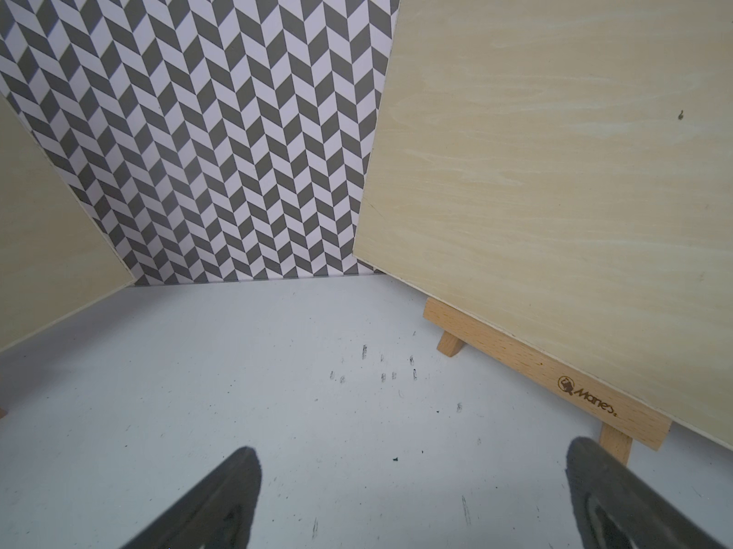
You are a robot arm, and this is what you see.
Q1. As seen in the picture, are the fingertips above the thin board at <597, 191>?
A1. no

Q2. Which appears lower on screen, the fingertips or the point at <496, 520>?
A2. the point at <496, 520>

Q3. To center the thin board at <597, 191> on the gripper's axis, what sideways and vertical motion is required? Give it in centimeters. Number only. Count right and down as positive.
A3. [+14, -5]

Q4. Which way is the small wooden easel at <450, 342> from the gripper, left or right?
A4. right

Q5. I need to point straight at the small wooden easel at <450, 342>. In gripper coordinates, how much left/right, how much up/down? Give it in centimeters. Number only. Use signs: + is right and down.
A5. [+6, +10]

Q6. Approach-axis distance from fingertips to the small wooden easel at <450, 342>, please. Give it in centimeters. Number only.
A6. 19

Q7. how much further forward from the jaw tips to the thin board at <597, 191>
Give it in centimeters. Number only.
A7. 15

